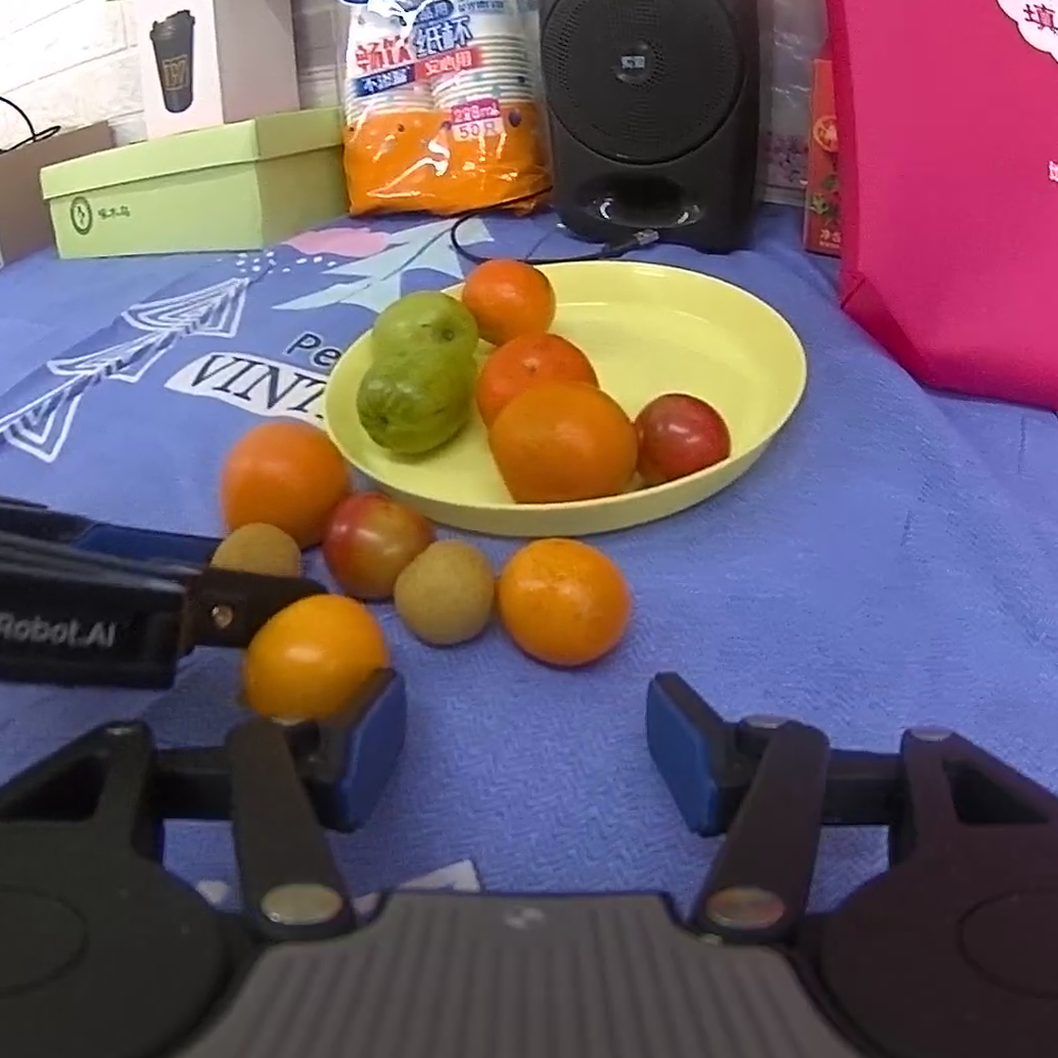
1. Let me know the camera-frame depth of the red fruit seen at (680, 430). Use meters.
About 0.224 meters
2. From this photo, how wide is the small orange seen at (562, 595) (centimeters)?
About 3.3 centimeters
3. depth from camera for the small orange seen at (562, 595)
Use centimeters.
About 17.7 centimeters
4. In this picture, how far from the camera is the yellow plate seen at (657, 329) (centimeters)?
About 33.3 centimeters
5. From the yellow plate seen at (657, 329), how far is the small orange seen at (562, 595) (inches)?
About 7.5 inches
